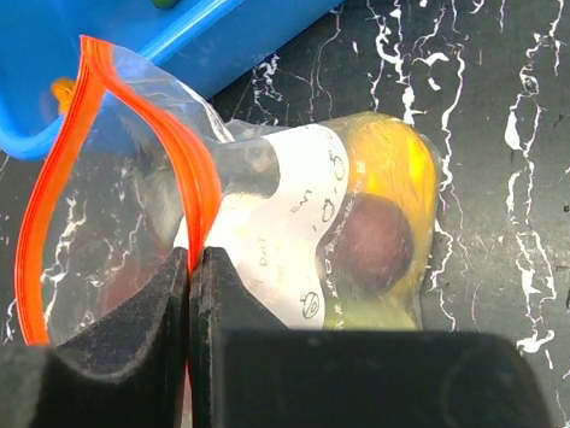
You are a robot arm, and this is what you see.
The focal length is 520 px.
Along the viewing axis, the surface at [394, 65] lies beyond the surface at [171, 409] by 0.308 m.
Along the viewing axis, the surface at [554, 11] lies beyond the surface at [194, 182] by 0.227 m.
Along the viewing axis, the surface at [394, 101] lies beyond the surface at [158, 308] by 0.305 m.
